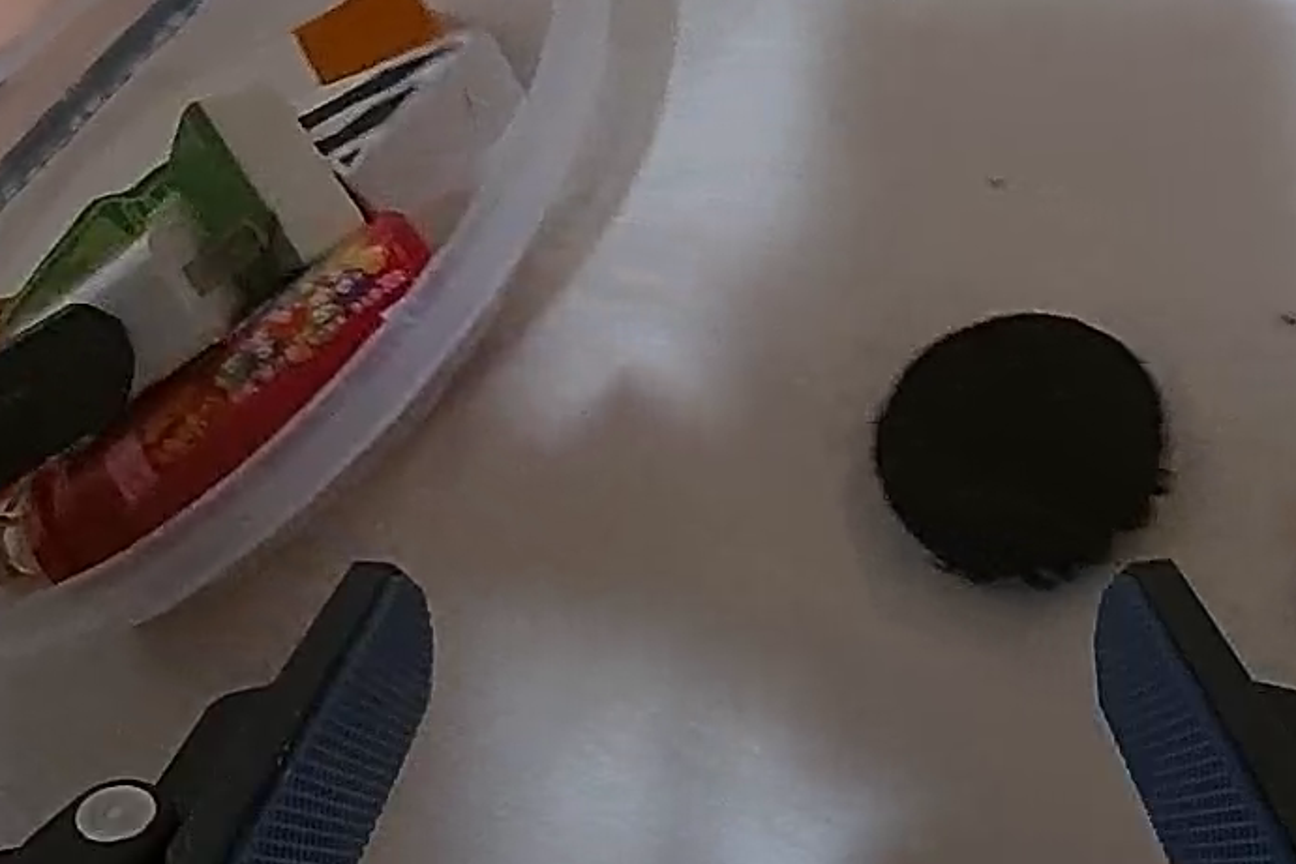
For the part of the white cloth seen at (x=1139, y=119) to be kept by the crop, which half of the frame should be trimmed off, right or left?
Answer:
Left.
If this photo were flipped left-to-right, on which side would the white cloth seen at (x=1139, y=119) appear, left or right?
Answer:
Left.
